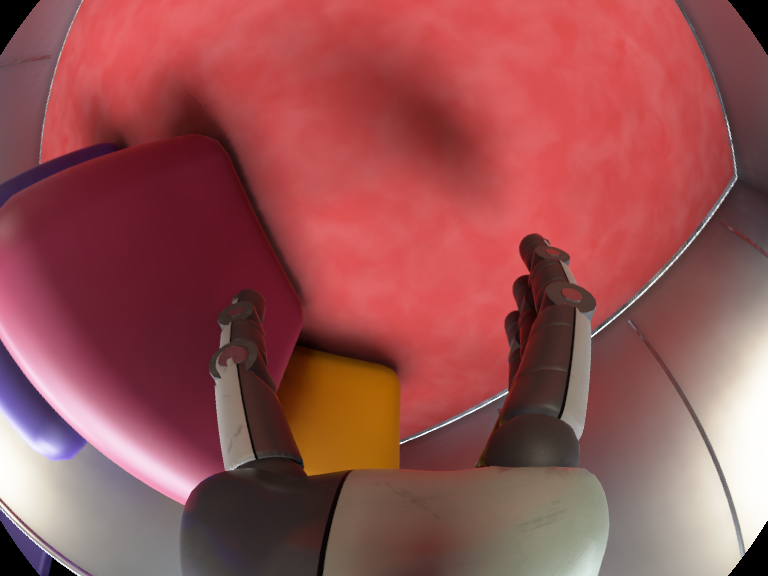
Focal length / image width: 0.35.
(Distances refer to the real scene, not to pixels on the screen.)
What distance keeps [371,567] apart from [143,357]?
4.99 inches

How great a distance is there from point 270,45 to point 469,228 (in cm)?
22.6

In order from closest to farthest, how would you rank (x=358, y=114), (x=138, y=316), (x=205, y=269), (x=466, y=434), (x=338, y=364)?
(x=138, y=316) → (x=205, y=269) → (x=358, y=114) → (x=338, y=364) → (x=466, y=434)

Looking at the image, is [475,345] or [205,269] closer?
[205,269]

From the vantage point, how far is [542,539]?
0.018m

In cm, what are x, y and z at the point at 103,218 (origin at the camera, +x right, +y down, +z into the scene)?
(-12.6, -3.1, 7.2)

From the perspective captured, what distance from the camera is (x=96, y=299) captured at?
6.6cm

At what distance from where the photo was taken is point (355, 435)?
22.0 cm

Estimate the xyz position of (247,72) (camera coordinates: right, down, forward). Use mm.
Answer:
(-109, -172, 147)

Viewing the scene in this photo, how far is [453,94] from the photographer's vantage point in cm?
15.8

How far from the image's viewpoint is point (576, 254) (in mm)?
221

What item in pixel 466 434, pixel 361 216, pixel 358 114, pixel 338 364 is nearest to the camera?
pixel 358 114

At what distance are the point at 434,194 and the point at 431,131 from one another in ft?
0.165

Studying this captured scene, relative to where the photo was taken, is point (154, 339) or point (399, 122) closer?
point (154, 339)

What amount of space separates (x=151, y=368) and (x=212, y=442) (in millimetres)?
52

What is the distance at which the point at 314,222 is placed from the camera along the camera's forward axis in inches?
8.68

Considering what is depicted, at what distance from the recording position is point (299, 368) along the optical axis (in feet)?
0.872

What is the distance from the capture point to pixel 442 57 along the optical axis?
142 millimetres

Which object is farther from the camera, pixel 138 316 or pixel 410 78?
pixel 410 78

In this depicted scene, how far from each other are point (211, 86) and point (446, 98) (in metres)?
0.195

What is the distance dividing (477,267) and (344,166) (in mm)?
145

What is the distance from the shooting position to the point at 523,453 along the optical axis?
34 millimetres

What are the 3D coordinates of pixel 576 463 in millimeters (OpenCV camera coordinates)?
(33, 30, 31)
